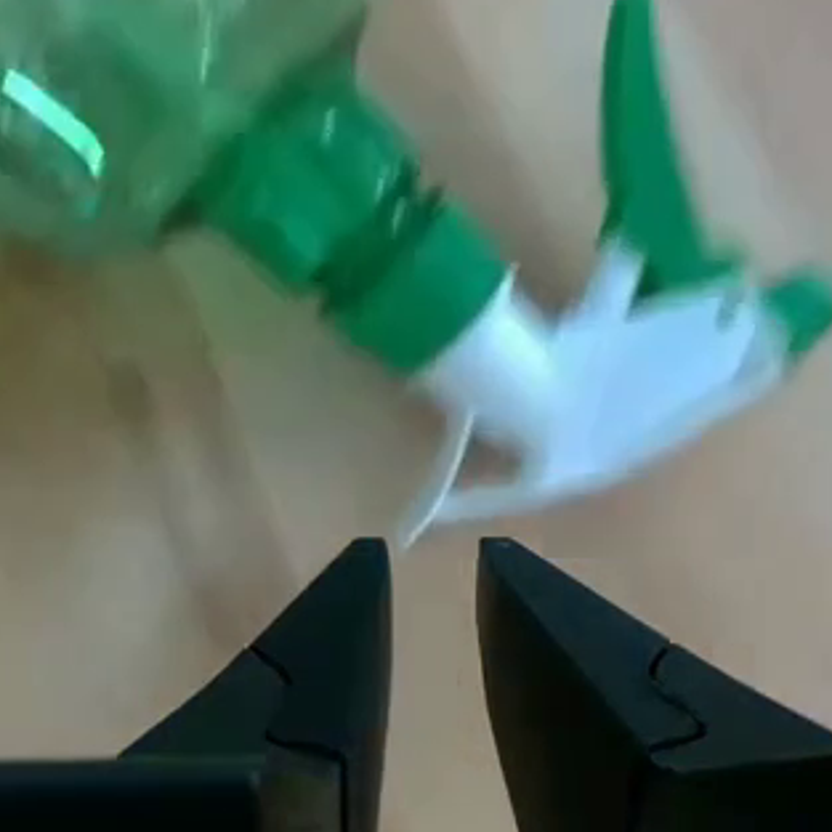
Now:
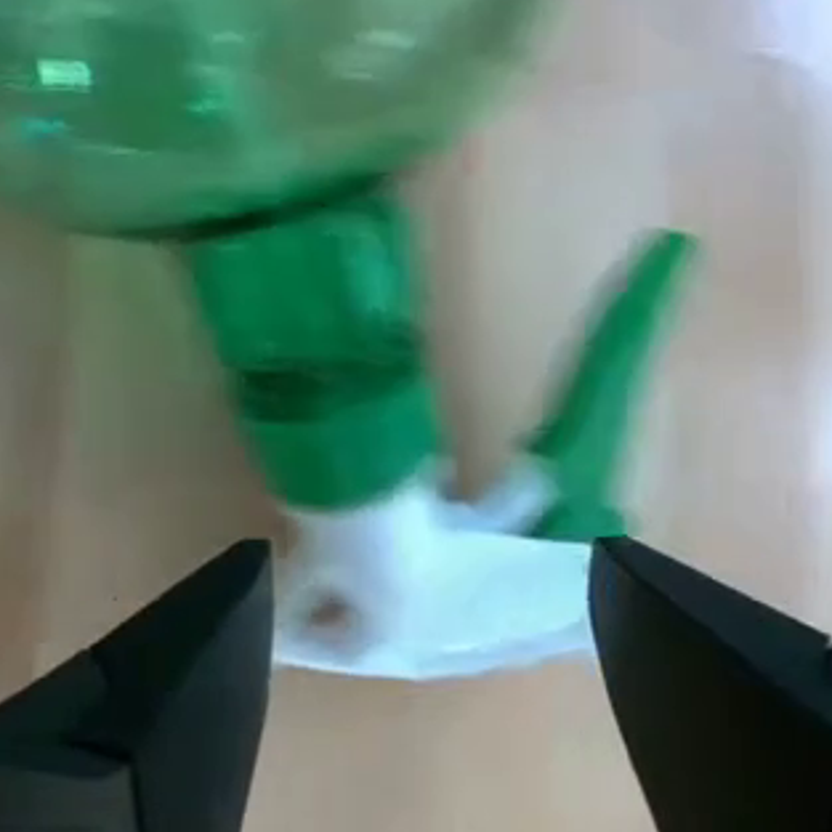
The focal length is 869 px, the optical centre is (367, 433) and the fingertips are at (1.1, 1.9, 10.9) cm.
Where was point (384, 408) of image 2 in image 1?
[422, 248]
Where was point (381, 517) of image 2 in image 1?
[480, 348]
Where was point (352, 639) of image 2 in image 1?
[526, 476]
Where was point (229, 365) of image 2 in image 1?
[303, 291]
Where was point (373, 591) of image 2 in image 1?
[513, 419]
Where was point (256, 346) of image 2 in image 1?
[304, 261]
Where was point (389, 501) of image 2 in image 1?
[480, 331]
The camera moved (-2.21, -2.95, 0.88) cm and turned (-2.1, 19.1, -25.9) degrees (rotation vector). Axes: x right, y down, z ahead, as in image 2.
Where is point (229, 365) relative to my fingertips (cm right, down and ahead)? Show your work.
Match in image 1: (303, 291)
Lens distortion: small
Without the rotation = (303, 291) rotated by (2.1, -19.1, 25.9) degrees = (87, 165)
Parallax in y = 165 - 365 = -200 px
Pixels from centre = 165 - 433 = -268 px
Depth = (focal length * move down - pixels from centre * move ahead) / parallax = (869 * (-2.95) - (-268) * 0.88) / (-200) = (-2563.55 - (-235.84)) / (-200) = -2327.71 / (-200) = 11.6 cm
Right of the camera = (x - centre x) * depth / focal length = (229 - 367) * 11.6 / 869 = -1.8 cm
Down from the camera = (y - centre y) * depth / focal length = (365 - 433) * 11.6 / 869 = -0.9 cm
From the fingertips = (right, down, depth) - fingertips = (-1.8, -0.9, 11.6) - (1.1, 1.9, 10.9) = (-2.9, -2.8, 0.7) cm
Between the fingers? no
